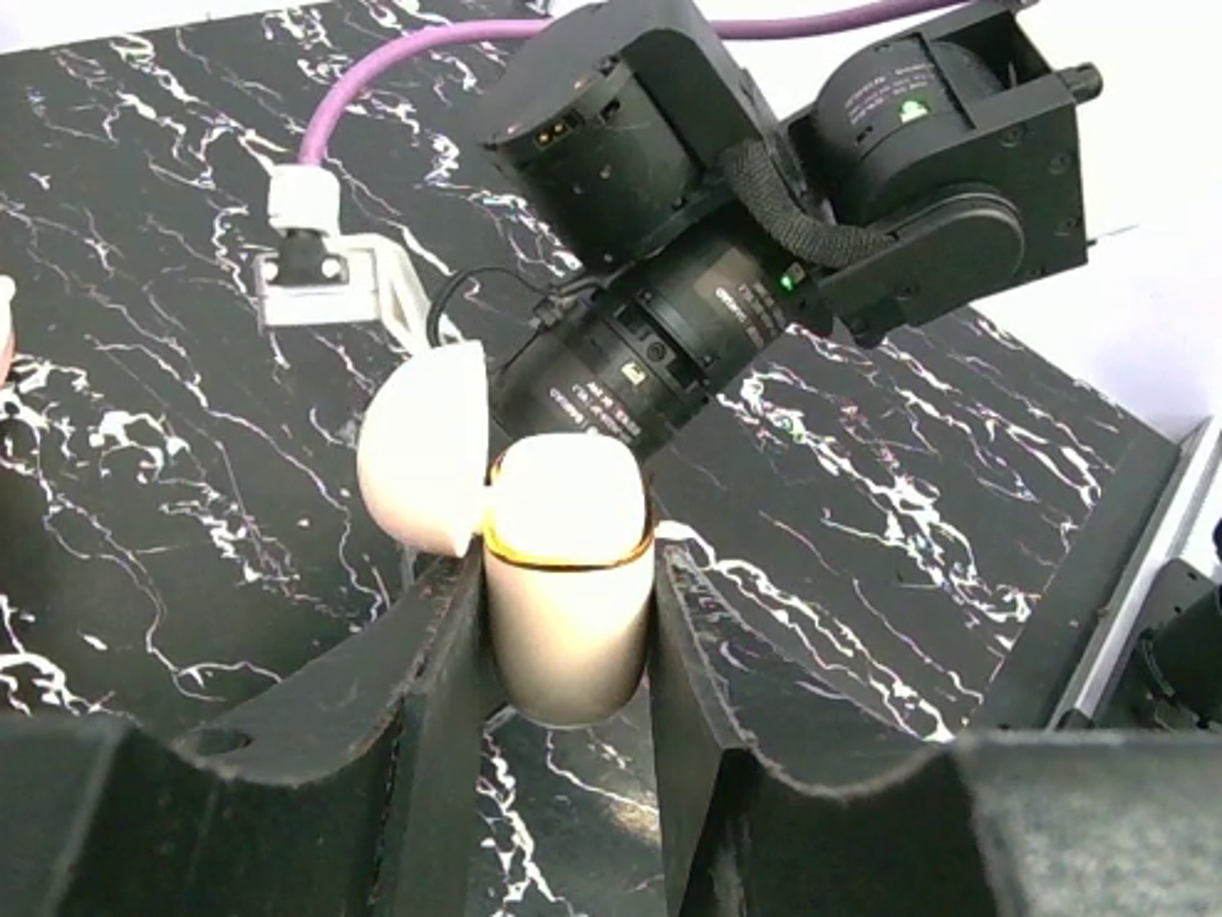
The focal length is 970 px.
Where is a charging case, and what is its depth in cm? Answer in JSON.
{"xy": [561, 516], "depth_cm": 12.1}
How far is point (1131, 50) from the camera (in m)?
0.249
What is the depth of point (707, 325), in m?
0.296
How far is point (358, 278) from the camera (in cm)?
30.0
